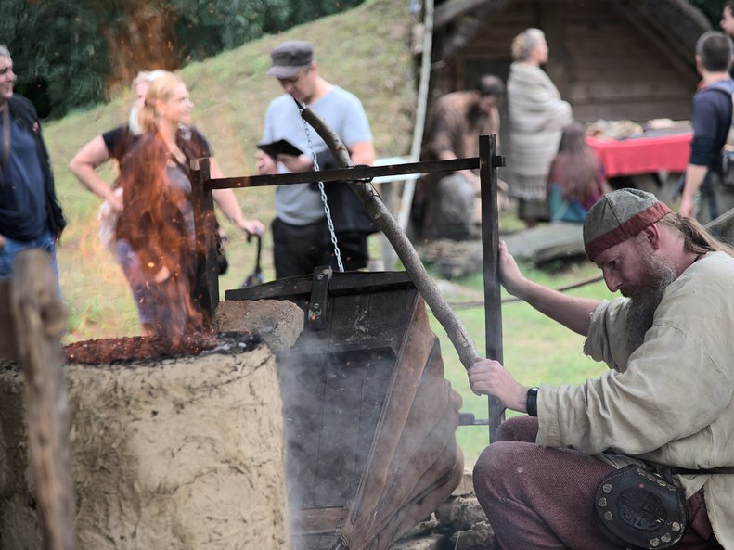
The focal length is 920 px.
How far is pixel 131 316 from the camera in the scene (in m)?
6.18

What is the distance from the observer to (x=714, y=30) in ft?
44.9

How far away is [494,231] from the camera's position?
3.52 m

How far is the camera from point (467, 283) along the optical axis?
338 inches

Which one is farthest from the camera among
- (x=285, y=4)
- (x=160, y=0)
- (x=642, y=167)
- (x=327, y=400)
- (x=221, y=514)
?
(x=642, y=167)

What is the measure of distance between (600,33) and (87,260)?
9279 mm

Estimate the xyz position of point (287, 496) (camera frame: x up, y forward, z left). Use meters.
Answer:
(-0.66, 2.77, 0.24)

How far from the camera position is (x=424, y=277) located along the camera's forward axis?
3446mm

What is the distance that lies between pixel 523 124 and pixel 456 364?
498cm

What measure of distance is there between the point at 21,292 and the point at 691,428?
6.35 ft

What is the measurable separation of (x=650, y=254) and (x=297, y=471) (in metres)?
1.37

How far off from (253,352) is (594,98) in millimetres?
11977

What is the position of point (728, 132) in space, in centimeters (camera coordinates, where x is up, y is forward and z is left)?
(104, 661, -262)

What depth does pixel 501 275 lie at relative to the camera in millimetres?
3597

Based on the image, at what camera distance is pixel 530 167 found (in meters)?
10.4

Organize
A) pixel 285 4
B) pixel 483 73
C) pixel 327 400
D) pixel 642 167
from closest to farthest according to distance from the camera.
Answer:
pixel 327 400
pixel 285 4
pixel 642 167
pixel 483 73

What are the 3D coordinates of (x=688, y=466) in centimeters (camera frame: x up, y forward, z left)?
(-58, 277, -97)

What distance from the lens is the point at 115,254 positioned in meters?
4.85

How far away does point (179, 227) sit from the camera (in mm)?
4566

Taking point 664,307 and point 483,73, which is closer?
point 664,307

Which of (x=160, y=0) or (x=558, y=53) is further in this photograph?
(x=558, y=53)

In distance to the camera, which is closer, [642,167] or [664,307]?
[664,307]

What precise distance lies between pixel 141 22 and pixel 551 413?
2889 mm
